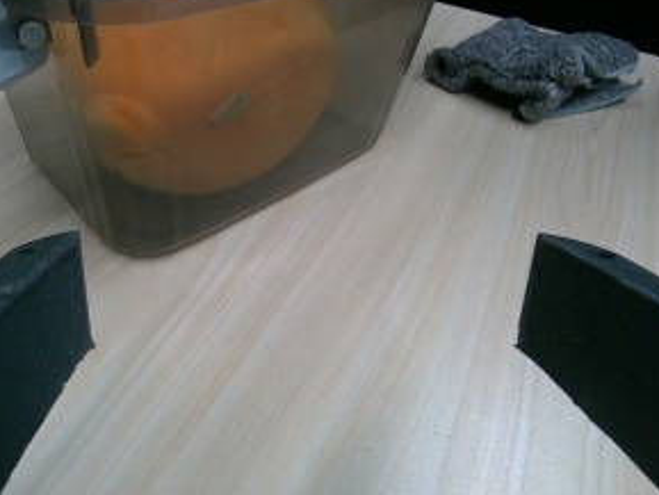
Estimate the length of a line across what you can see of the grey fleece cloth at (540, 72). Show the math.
True size ~ 16.1 cm
Edges: (431, 52), (635, 90)
Size in pixels = sqrt((635 - 431)**2 + (90 - 52)**2) = 208 px
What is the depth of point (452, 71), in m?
0.39
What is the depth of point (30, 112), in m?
0.23
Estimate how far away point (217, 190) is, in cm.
23.3
